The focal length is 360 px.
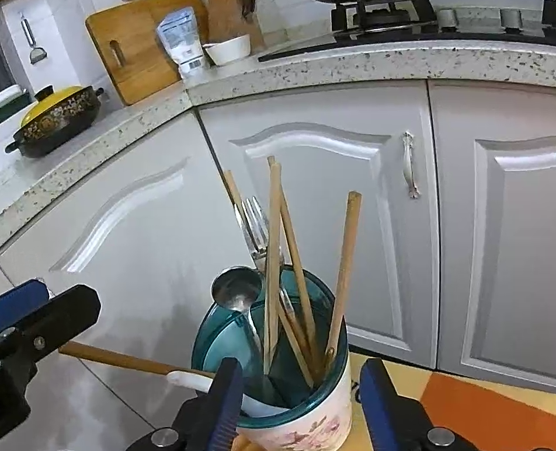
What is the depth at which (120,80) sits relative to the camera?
792 mm

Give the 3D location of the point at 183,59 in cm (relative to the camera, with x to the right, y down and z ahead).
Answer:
(-25.2, -44.9, 86.4)

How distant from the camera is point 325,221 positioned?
684mm

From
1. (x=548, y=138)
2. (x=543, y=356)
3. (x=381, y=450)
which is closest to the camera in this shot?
(x=381, y=450)

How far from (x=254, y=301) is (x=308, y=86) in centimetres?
36.6

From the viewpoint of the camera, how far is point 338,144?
561mm

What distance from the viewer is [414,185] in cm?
51.0

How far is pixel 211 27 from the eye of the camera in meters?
0.923

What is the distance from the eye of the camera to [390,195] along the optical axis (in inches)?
21.99

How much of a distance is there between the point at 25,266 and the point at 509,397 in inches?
25.46

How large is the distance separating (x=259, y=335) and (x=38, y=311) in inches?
8.02

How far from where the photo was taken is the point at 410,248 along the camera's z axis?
599 mm

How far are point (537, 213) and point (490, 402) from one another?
0.295 meters

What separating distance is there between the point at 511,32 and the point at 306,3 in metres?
0.770

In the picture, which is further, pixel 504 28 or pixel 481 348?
pixel 481 348

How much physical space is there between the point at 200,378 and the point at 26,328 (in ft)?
0.478

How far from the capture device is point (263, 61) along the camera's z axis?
603 millimetres

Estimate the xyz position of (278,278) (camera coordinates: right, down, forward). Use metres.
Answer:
(0.001, 0.040, 0.271)

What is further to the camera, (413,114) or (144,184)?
(144,184)

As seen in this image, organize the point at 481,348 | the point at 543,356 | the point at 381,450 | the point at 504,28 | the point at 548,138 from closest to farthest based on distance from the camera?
the point at 381,450 → the point at 548,138 → the point at 504,28 → the point at 543,356 → the point at 481,348

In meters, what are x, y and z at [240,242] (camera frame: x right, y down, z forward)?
(-0.089, 0.039, 0.847)

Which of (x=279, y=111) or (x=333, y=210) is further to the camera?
(x=333, y=210)

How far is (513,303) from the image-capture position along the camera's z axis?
521mm
